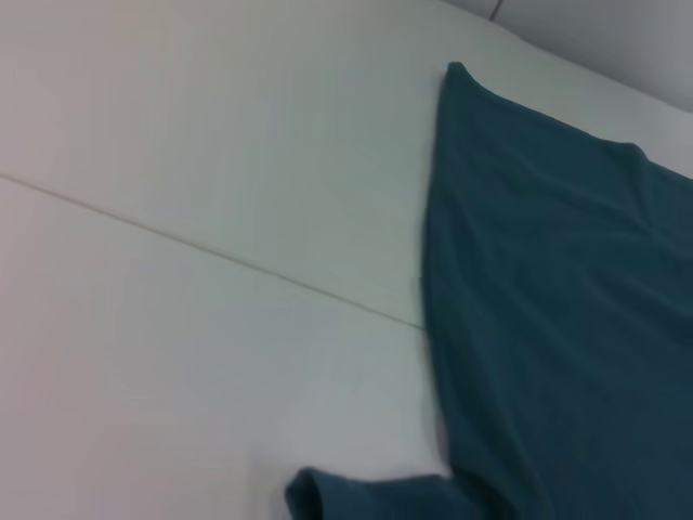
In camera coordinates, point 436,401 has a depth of 11.1 inches.
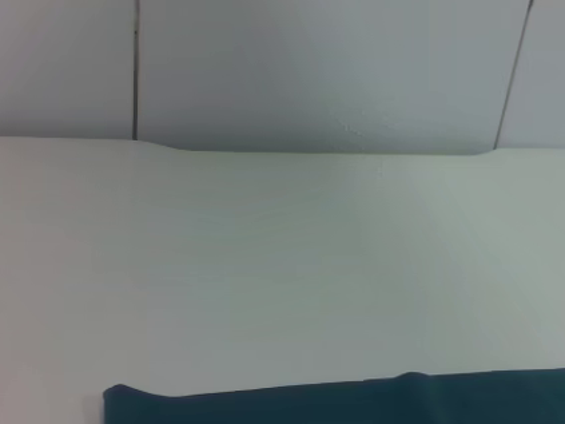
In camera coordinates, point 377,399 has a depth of 18.7 inches.
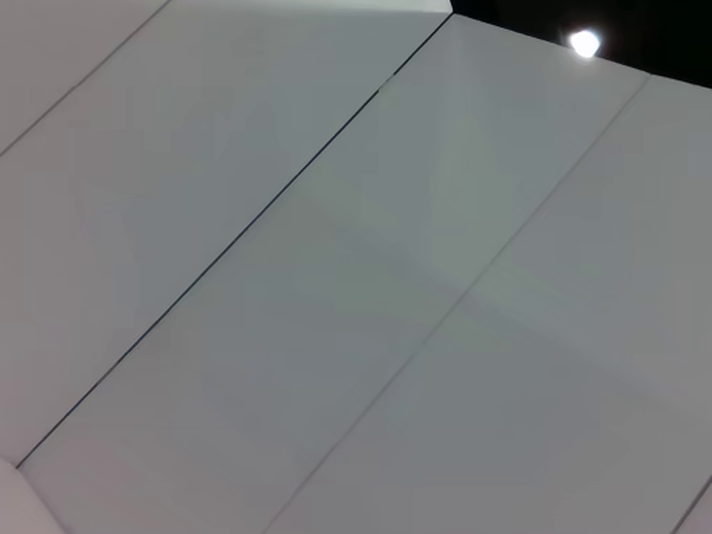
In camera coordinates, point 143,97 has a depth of 43.7 inches.
